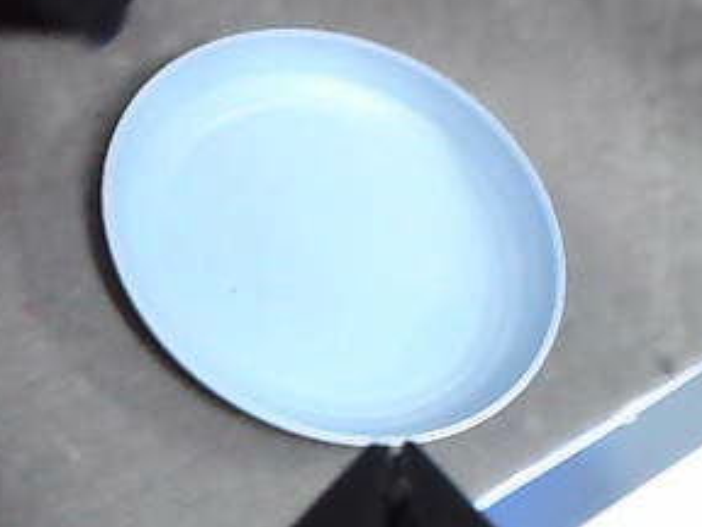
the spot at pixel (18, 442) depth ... 38.6 centimeters
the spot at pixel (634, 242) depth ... 52.9 centimeters
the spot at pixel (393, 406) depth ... 43.4 centimeters
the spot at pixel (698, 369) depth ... 51.8 centimeters
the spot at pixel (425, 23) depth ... 55.7 centimeters
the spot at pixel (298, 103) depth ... 49.5 centimeters
